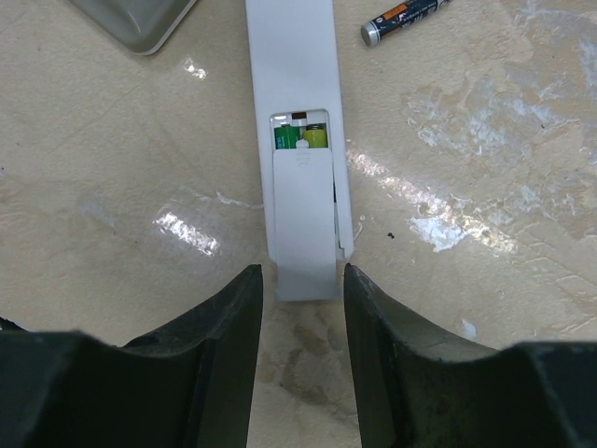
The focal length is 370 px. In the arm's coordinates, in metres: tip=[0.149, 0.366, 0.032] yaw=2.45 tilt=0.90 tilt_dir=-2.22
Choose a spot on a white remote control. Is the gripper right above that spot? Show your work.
White remote control: at (291, 84)
Spot straight below the gripper: (302, 273)
Gap right in the picture ≈ -0.003 m
Gap up in the picture ≈ 0.076 m
Picture right, in the arm's axes = (cos(yaw), sin(yaw)) = (cos(2.45), sin(2.45)) = (-0.770, 0.638)
Picture up, in the arm's axes = (-sin(yaw), cos(yaw)) = (-0.638, -0.770)
Move = gap right × picture right + gap up × picture up = -0.003 × (-0.770, 0.638) + 0.076 × (-0.638, -0.770) = (-0.046, -0.060) m
New position = tip + move = (0.149, 0.366) + (-0.046, -0.060) = (0.103, 0.306) m
Distance to move = √((-0.046)² + (-0.060)²) = 0.076 m
Lined up (within 0.02 m)? 0.076 ≥ 0.02, so no
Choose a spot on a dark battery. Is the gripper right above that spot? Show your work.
Dark battery: at (403, 19)
Spot straight below the gripper: (302, 273)
Gap right in the picture ≈ 0.043 m
Gap up in the picture ≈ 0.108 m
Picture right, in the arm's axes = (cos(yaw), sin(yaw)) = (cos(2.45), sin(2.45)) = (-0.770, 0.638)
Picture up, in the arm's axes = (-sin(yaw), cos(yaw)) = (-0.638, -0.770)
Move = gap right × picture right + gap up × picture up = 0.043 × (-0.770, 0.638) + 0.108 × (-0.638, -0.770) = (-0.102, -0.056) m
New position = tip + move = (0.149, 0.366) + (-0.102, -0.056) = (0.047, 0.310) m
Distance to move = √((-0.102)² + (-0.056)²) = 0.116 m
Lined up (within 0.02 m)? 0.116 ≥ 0.02, so no
